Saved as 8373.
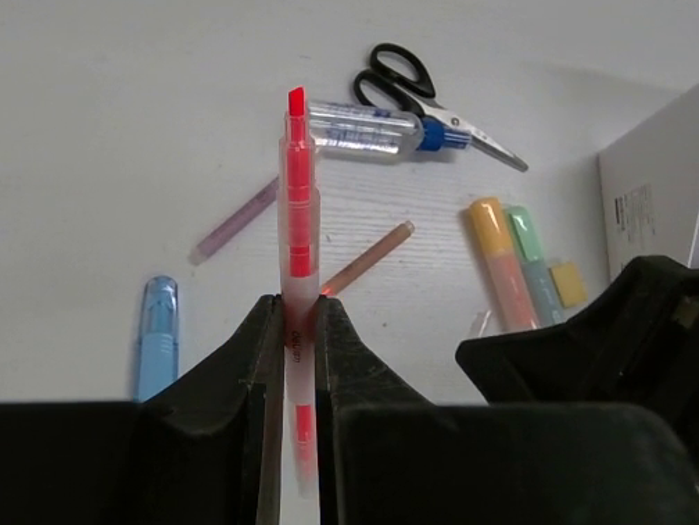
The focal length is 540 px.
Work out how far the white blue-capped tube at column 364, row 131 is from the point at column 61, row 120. 21.1 cm
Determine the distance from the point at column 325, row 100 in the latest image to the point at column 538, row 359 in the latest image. 26.1 cm
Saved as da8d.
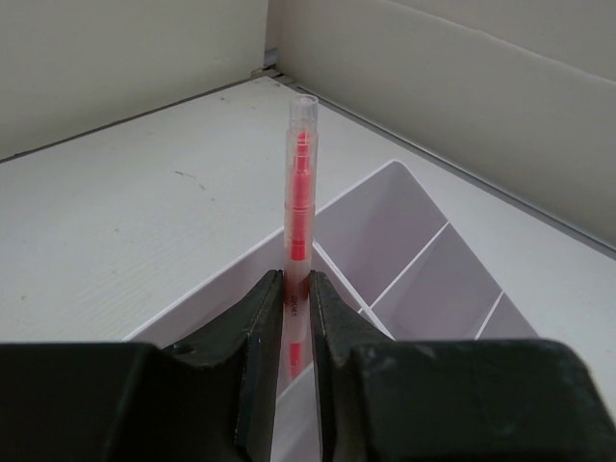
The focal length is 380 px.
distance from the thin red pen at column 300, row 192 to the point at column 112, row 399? 9.1 cm
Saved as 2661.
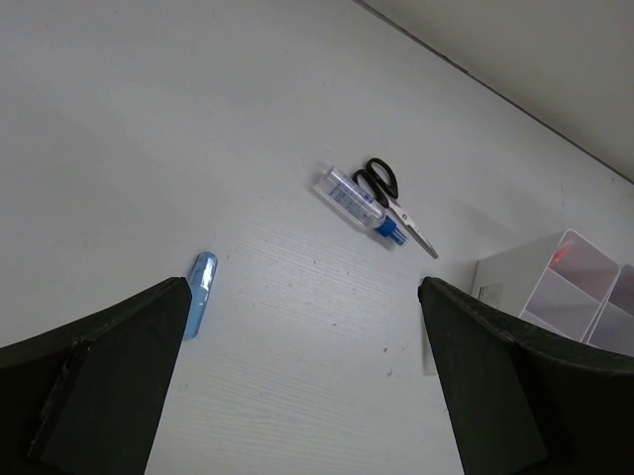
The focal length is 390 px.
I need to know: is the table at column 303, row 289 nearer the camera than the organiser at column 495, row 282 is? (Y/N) Y
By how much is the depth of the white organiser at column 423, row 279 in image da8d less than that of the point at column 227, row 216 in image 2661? 15.1 cm
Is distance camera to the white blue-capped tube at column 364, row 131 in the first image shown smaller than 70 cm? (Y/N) Y
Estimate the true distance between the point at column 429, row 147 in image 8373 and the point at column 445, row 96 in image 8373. 6.4 cm
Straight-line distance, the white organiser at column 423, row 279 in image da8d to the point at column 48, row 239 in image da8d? 30.2 cm
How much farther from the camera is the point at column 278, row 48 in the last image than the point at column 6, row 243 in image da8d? 20.1 cm
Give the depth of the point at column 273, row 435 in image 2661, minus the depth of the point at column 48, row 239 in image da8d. 6.0 cm
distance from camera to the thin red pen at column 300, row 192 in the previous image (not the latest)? 11.7 cm
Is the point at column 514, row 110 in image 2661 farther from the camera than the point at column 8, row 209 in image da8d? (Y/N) Y
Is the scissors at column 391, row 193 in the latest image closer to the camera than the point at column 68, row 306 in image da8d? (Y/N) N
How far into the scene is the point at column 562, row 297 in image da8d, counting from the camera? 36.8 cm
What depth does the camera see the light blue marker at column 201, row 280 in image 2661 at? 37.0 cm
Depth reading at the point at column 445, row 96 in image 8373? 44.3 cm
